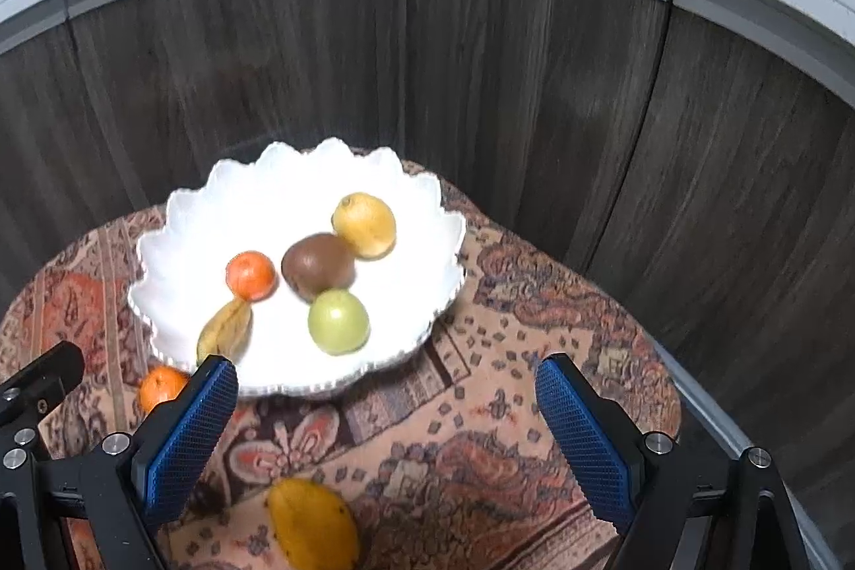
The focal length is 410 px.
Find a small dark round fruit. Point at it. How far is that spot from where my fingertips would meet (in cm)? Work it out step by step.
Where the fingertips would meet: pixel (389, 355), depth ≈ 12.9 cm
Small dark round fruit: pixel (319, 264), depth ≈ 32.4 cm
Forward = object depth − fingertip depth = 32.4 − 12.9 = 19.5 cm
Right of the fingertips ≈ -5.4 cm
Down from the fingertips ≈ -1.9 cm
Distance = √(forward² + right² + down²) = √(19.5² + (-5.4)² + (-1.9)²) = 20.3 cm
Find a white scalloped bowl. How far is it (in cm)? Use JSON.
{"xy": [264, 204], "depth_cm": 41.4}
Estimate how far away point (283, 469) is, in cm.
24.9
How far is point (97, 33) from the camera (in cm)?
33.6
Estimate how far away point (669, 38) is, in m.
0.234
